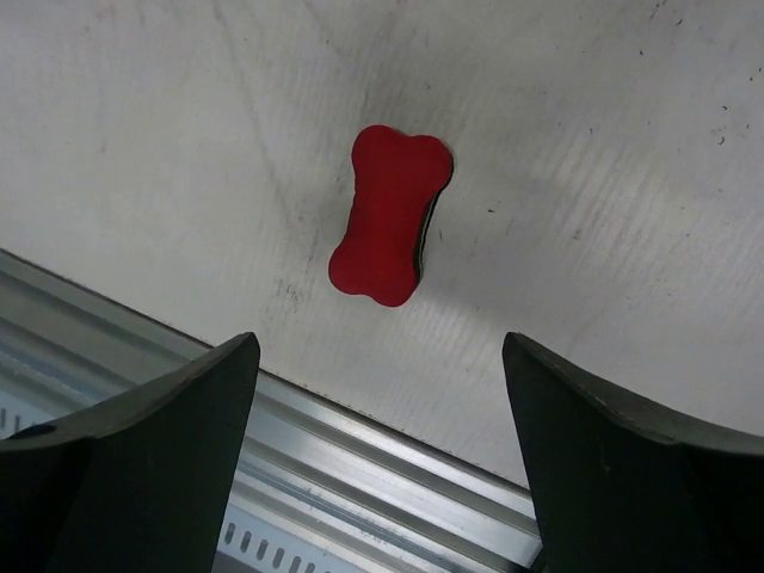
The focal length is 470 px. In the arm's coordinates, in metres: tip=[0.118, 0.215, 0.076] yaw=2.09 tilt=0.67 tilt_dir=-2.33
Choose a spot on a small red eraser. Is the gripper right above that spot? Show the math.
Small red eraser: at (401, 170)
Spot straight below the gripper: (415, 295)
Offset right in the picture ≈ -0.003 m
Offset up in the picture ≈ 0.056 m
Picture right, in the arm's axes = (cos(yaw), sin(yaw)) = (cos(2.09), sin(2.09)) = (-0.496, 0.868)
Picture up, in the arm's axes = (-sin(yaw), cos(yaw)) = (-0.868, -0.496)
Move = offset right · picture right + offset up · picture up = -0.003 · (-0.496, 0.868) + 0.056 · (-0.868, -0.496) = (-0.047, -0.030) m
Target = tip + move = (0.118, 0.215) + (-0.047, -0.030) = (0.071, 0.185) m
Length of the move = √((-0.047)² + (-0.030)²) = 0.056 m
Lined up (within 0.02 m)? 0.056 ≥ 0.02, so no
